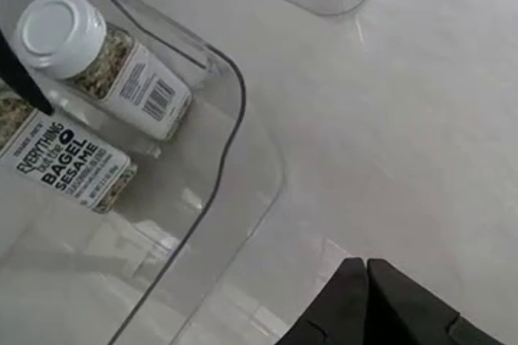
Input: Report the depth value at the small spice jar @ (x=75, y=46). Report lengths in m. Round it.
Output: 0.23
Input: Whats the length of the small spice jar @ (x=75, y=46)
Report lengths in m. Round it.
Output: 0.11
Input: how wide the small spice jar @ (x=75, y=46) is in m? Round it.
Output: 0.04
